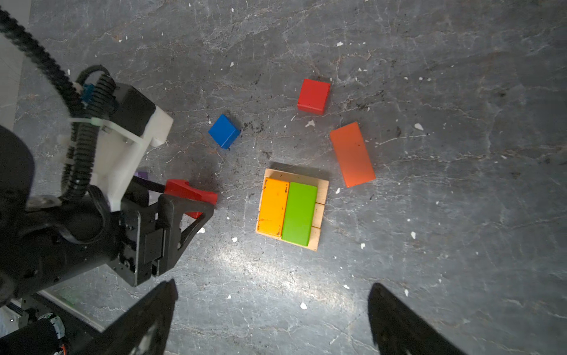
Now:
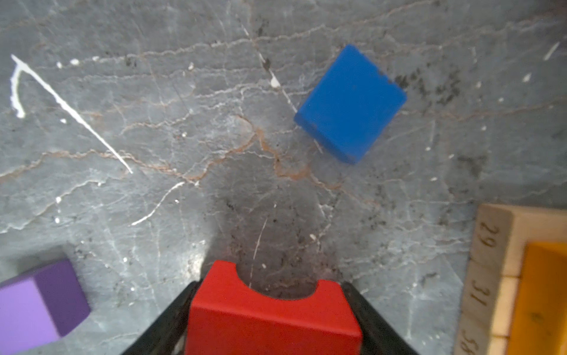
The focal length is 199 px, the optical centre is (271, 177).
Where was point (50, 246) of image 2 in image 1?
[142, 167]
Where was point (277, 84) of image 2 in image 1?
[210, 122]
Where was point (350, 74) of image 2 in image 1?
[221, 121]
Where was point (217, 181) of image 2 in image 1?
[190, 151]
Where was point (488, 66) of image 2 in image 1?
[273, 121]
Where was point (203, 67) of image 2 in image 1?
[191, 116]
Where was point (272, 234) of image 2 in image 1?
[203, 171]
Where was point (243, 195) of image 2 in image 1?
[197, 157]
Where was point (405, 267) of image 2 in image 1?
[244, 189]
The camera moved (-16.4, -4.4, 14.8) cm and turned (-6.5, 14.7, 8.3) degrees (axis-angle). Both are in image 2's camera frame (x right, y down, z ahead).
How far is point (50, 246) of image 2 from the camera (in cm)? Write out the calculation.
In image 1: (142, 167)
Lens distortion: small
Without the rotation = (142, 167) rotated by (6.5, -14.7, -8.3) degrees = (49, 167)
Disparity in y = 167 - 246 = -79 px
Pixels from centre = 167 - 177 = -10 px
Depth = (focal length * move down - pixels from centre * move ahead) / disparity = (199 * (-4.4) - (-10) * 14.8) / (-79) = (-875.6 - (-148)) / (-79) = -727.6 / (-79) = 9.2 cm
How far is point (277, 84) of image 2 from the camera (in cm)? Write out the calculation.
In image 1: (210, 122)
Lens distortion: small, but non-square pixels can throw off triangulation
Depth by eye ~ 8.7 cm
